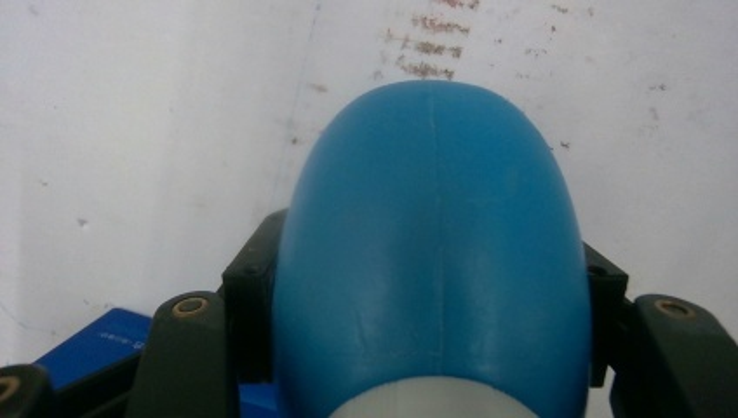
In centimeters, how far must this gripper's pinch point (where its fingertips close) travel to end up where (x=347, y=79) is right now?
12.0

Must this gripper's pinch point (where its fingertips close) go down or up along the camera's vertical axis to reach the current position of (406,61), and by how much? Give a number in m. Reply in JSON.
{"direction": "up", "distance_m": 0.085}

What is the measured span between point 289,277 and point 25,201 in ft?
0.86

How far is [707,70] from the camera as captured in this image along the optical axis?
18.9 cm

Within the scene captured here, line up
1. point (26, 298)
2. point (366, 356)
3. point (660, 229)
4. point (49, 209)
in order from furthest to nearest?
point (26, 298), point (49, 209), point (660, 229), point (366, 356)

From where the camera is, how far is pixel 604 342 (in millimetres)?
79

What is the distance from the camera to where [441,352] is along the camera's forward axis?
60 mm

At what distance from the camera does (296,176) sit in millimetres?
220

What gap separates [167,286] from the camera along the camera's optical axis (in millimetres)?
247

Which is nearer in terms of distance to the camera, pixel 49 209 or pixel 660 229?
pixel 660 229

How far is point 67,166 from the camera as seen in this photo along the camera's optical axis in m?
0.23

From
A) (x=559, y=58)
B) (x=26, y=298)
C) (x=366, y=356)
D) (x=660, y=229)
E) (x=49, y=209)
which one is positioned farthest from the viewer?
(x=26, y=298)

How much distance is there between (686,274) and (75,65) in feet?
1.22

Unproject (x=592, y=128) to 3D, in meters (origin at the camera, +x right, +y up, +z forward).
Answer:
(0.120, 0.044, 0.201)

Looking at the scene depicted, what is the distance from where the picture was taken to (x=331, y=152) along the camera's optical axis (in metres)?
0.08

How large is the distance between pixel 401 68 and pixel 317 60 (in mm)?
45

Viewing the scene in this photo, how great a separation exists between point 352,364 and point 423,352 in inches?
0.47

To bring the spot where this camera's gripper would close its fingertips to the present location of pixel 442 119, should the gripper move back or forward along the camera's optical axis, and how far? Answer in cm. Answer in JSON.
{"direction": "back", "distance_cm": 3.3}

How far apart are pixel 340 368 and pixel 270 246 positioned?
0.04m

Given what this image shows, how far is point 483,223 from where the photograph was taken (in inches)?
2.72

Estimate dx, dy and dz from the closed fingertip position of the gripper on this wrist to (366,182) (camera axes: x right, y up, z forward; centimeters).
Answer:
(-1.0, 1.3, -4.0)

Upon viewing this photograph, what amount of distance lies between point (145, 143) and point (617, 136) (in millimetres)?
266

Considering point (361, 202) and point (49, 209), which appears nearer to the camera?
point (361, 202)

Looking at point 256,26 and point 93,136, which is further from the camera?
point 93,136

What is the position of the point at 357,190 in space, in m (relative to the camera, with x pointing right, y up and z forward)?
(-0.002, 0.004, 0.073)

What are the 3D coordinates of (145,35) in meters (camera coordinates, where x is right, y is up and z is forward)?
(-0.122, 0.095, 0.204)

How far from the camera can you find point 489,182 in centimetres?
7.4
